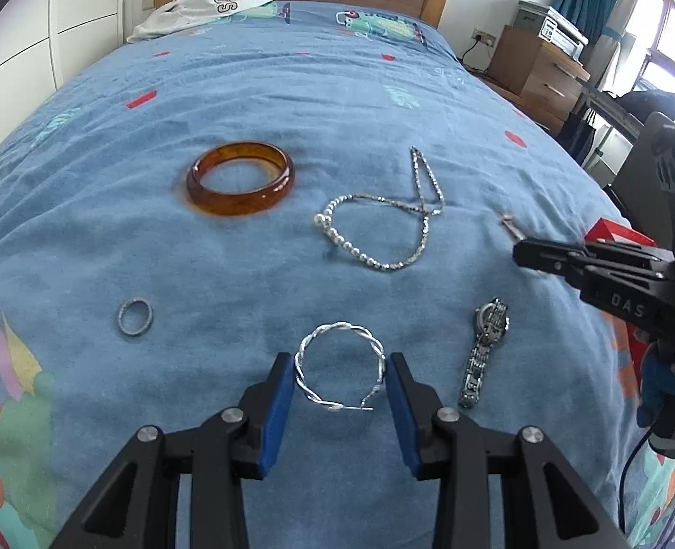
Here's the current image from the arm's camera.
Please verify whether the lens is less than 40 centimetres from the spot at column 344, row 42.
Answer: no
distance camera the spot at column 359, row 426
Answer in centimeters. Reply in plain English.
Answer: Close to 11.5 centimetres.
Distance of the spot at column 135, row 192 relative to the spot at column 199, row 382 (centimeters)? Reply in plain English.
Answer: Roughly 13.9 centimetres.
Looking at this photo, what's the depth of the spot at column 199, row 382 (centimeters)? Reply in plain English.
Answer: Somewhere near 11.4 centimetres.
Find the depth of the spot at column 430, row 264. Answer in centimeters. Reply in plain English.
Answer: That's 17.0 centimetres.
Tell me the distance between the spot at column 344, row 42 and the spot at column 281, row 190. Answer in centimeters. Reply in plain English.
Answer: roughly 70.8 centimetres
